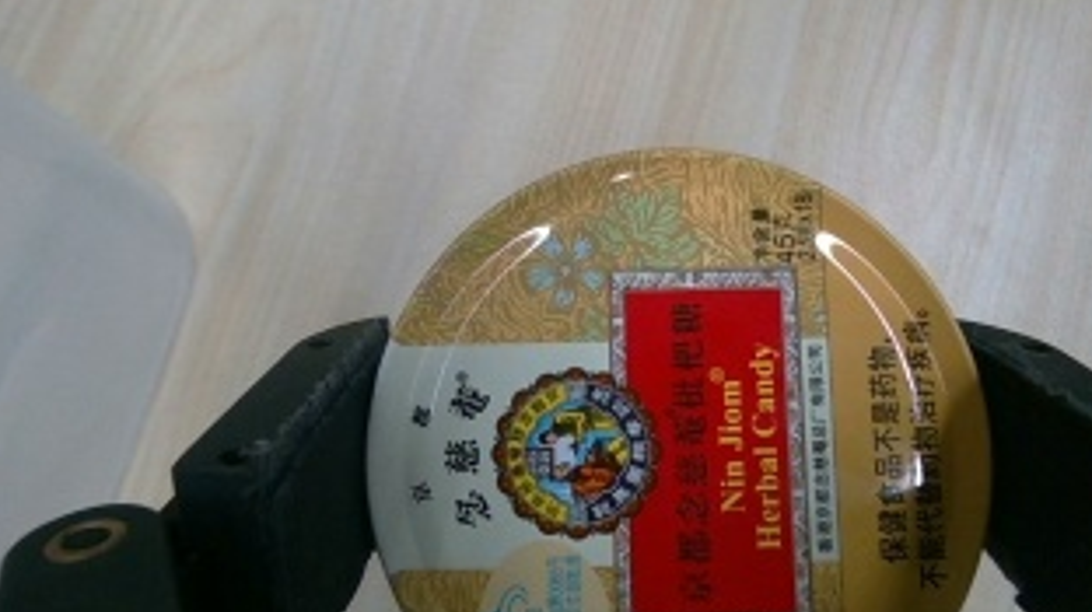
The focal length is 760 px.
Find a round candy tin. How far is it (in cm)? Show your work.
Position in the image: (677, 449)
Opposite edges: (369, 442), (985, 442)
Apparent span = 985 − 369 = 616 px
Actual span ≈ 6.6 cm
Distance = focal length × actual span / apparent span = 760 × 6.6 / 616 = 8.1 cm
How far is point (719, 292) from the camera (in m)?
0.081
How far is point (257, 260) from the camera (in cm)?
18.1
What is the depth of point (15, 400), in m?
0.173
